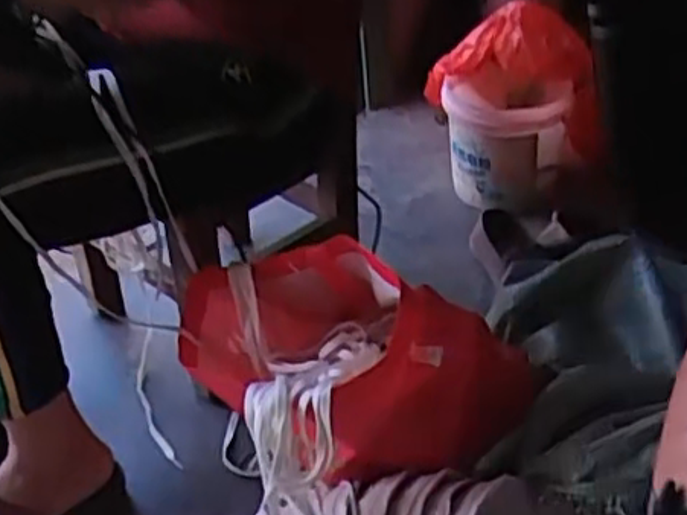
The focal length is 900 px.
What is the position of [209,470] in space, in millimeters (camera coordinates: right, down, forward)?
(-162, 260, 1113)

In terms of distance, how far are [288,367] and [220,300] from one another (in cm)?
16.0

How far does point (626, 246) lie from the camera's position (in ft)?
3.492

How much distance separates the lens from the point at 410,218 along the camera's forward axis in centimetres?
146.2

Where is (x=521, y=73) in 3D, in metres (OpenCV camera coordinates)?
(0.307, -0.317, 1.528)

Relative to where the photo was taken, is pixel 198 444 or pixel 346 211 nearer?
pixel 198 444

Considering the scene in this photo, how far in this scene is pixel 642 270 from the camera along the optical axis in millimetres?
1023

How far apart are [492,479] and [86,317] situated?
65.5cm

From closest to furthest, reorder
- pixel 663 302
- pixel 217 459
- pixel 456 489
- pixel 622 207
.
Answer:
1. pixel 456 489
2. pixel 663 302
3. pixel 217 459
4. pixel 622 207

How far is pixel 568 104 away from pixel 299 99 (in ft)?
2.837

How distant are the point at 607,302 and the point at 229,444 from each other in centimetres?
50.8

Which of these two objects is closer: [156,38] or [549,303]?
[156,38]

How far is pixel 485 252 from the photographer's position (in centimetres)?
139.1

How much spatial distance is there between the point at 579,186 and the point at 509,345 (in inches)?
26.58

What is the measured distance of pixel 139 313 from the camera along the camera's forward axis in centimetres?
123.8

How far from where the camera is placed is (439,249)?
1.414 meters

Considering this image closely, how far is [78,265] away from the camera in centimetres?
127.8

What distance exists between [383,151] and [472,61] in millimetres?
320

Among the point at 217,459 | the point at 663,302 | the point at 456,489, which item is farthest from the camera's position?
the point at 217,459

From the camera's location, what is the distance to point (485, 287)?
4.526ft

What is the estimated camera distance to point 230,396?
0.915 m

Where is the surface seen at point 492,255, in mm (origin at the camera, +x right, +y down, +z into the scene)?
(234, -4, 1389)
